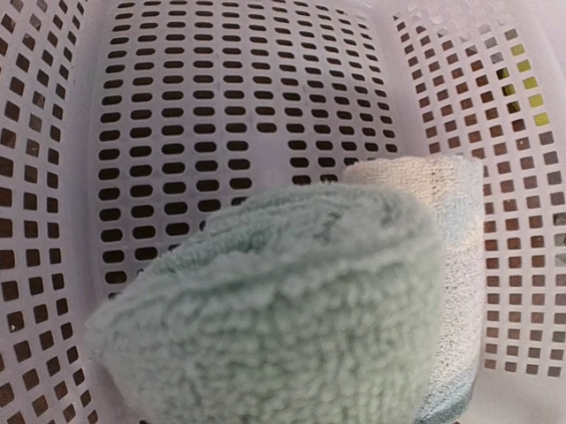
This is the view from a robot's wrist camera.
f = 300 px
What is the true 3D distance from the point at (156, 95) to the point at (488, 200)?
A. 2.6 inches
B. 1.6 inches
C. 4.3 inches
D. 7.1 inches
D. 7.1 inches

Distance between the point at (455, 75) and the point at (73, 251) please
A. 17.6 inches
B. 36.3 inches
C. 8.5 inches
C. 8.5 inches

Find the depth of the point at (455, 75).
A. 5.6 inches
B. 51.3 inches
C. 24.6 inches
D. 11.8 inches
A. 5.6 inches

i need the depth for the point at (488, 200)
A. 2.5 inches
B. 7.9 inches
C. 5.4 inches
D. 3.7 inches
C. 5.4 inches

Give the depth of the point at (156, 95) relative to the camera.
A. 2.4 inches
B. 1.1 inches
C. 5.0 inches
C. 5.0 inches

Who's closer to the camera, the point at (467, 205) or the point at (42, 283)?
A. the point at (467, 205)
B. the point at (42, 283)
B. the point at (42, 283)

